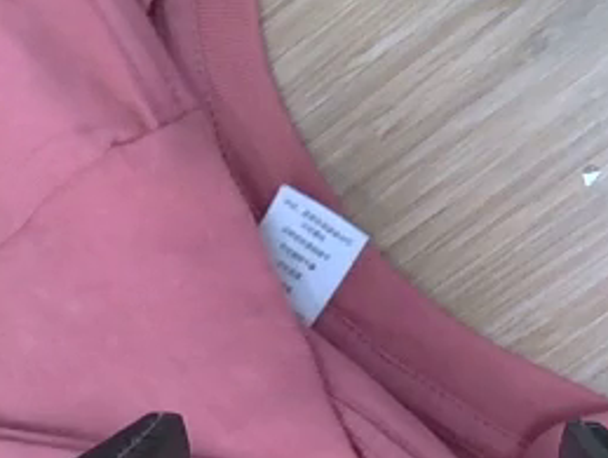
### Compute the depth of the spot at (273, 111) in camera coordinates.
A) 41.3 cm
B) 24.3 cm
B) 24.3 cm

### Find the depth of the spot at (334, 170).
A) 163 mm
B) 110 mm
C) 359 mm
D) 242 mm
D) 242 mm

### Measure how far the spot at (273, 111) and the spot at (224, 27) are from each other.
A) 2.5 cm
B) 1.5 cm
A) 2.5 cm

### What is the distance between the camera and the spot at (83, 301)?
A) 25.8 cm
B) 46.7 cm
A) 25.8 cm

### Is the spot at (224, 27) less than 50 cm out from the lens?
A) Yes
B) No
A) Yes

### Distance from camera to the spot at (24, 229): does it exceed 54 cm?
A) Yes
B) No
B) No

